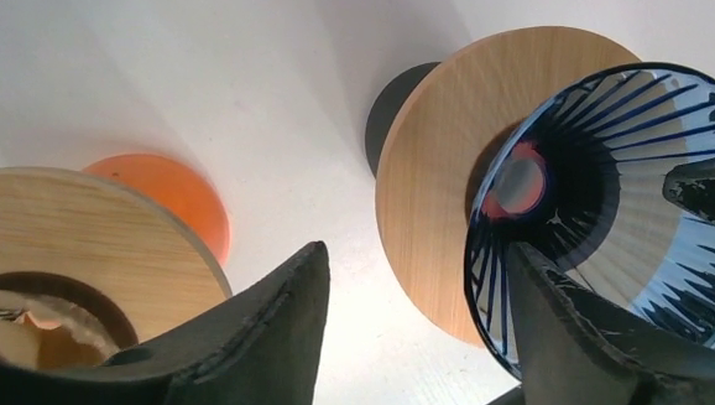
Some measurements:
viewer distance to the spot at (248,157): 31.0 cm
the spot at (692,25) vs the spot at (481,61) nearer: the spot at (481,61)
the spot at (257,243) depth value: 32.3 cm
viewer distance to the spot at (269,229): 32.2 cm
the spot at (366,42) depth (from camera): 30.2 cm
